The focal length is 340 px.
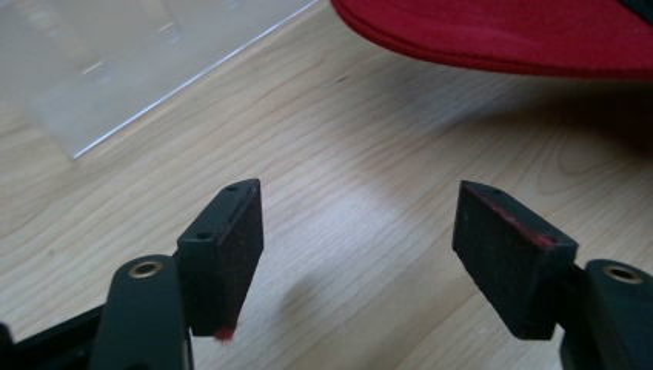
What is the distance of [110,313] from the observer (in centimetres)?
5.4

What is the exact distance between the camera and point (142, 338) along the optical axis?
49mm

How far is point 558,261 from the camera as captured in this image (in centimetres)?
6.8

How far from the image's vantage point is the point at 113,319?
0.173ft

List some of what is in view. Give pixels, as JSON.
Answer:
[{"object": "cap", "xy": [510, 33]}]

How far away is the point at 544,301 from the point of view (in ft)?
0.23

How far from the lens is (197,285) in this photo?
0.232 ft

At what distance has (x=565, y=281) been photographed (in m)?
0.07
